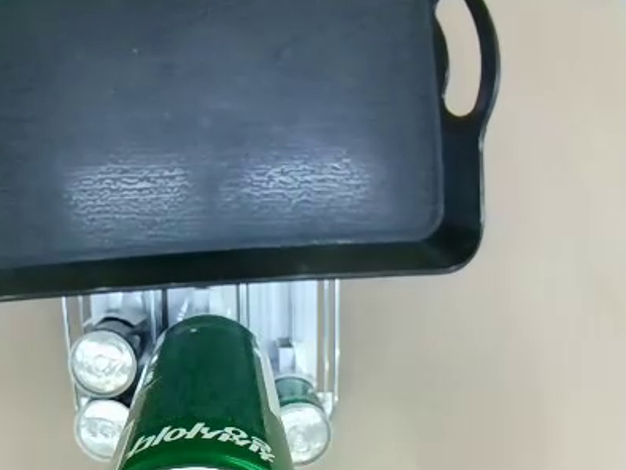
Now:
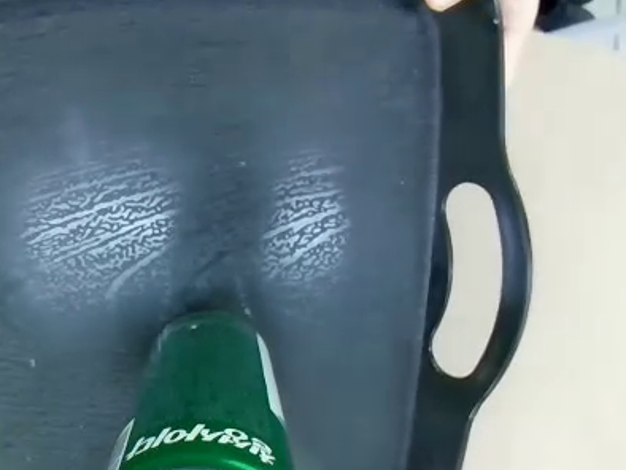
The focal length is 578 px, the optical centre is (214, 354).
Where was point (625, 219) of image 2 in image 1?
[595, 104]
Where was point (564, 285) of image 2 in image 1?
[553, 152]
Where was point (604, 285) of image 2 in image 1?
[587, 155]
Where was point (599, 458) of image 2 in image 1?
[610, 313]
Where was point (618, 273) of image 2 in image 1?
[597, 146]
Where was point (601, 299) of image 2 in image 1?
[586, 166]
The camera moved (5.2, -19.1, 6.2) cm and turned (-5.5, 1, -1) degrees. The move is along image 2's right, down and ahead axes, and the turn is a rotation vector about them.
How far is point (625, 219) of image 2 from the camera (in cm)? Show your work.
In image 1: (595, 104)
Lens distortion: too large to triangulate
Depth ≈ 39.9 cm
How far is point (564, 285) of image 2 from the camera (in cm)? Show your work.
In image 1: (553, 152)
Lens distortion: too large to triangulate
Depth ≈ 41.9 cm
